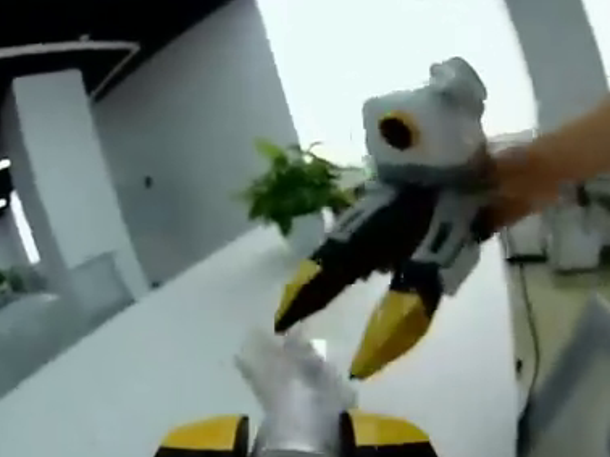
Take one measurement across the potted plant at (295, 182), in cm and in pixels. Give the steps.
Actual size ≈ 26.6 cm
Opposite edges: (267, 222), (315, 156)
Apparent size = √((315 - 267)² + (222 - 156)²) = 82 px
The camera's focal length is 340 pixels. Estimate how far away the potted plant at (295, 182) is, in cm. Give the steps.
Distance = focal length × actual size / apparent size = 340 × 26.6 / 82 = 110.3 cm
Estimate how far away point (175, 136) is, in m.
2.816
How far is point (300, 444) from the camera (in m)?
0.091
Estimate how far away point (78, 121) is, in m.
2.297
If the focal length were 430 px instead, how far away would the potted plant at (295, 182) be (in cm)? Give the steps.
Distance = focal length × actual size / apparent size = 430 × 26.6 / 82 = 139.5 cm
